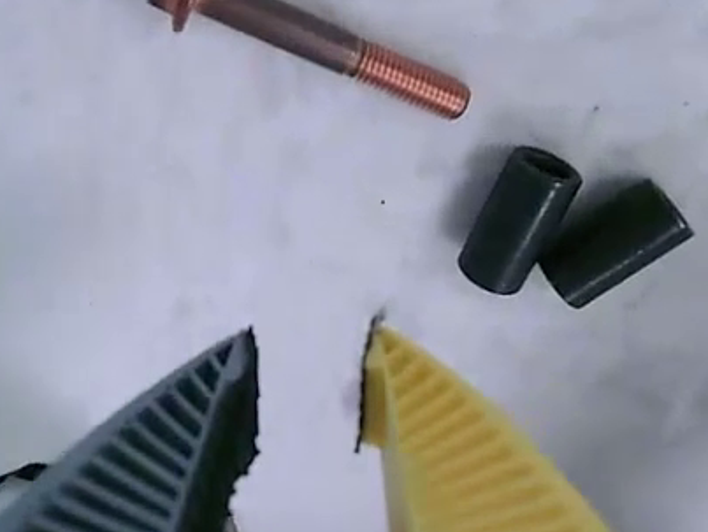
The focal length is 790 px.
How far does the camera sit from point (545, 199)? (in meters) 0.188 meters.
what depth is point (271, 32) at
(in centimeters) 17.5 centimeters.
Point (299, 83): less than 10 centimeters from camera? No.
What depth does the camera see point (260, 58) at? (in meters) 0.186 meters.
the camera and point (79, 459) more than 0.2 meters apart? No.
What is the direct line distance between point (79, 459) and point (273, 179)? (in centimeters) 11.4 centimeters.
